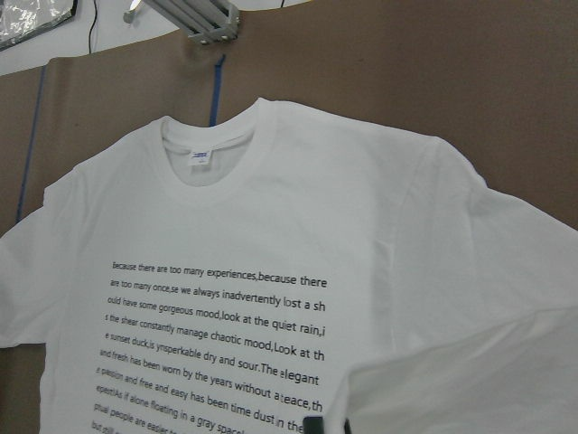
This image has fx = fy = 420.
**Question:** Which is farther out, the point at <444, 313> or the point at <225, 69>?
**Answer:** point at <225, 69>

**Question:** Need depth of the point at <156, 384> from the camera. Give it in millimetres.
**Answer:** 487

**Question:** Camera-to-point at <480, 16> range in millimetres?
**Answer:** 369

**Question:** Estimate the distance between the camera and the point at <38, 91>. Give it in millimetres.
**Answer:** 718

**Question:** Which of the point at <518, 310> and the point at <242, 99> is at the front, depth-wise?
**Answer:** point at <518, 310>

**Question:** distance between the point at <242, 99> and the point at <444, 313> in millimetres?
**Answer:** 319

